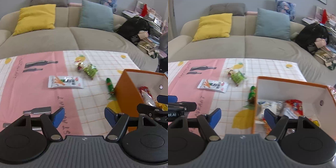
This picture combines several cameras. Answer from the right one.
Tell me how far into the scene the spot at [174, 34] sits, measured from the camera. Report lengths in inches.
Around 75.5 in.
How far does the camera sit from the green crinkly packet seen at [237, 76] (inches)?
Around 16.8 in.
Of the two, the small green packet seen at [252, 92] and the spot at [180, 54], which is closest to the camera?
The small green packet seen at [252, 92].
Could you work out the distance between the spot at [229, 108] and the green crinkly packet seen at [237, 76] (inches)?
Around 6.0 in.
How far does the spot at [229, 108] lie from the point of view of this shot (inches)?
Around 13.4 in.
Checking: how far is the small green packet seen at [252, 92] from the spot at [180, 54] (inches)?
Around 29.9 in.
Range to the spot at [254, 53] (inches)?
Around 27.8 in.
What's the distance to the spot at [252, 98] from the camera position (inches)?
Around 14.2 in.
